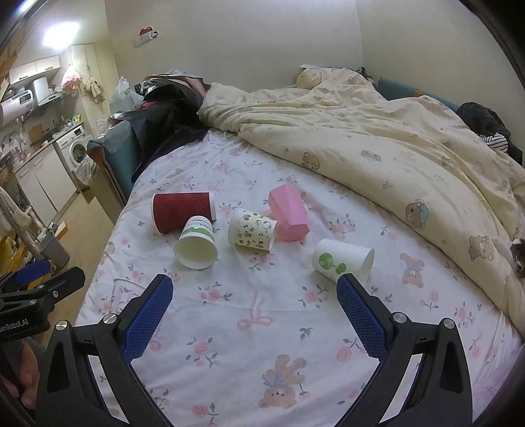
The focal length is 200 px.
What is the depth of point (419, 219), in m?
0.277
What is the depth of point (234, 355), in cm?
22.4
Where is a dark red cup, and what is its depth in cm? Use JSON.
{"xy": [172, 209], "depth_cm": 37.6}
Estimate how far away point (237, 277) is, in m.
0.318
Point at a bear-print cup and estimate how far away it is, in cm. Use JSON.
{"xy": [250, 229], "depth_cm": 32.4}
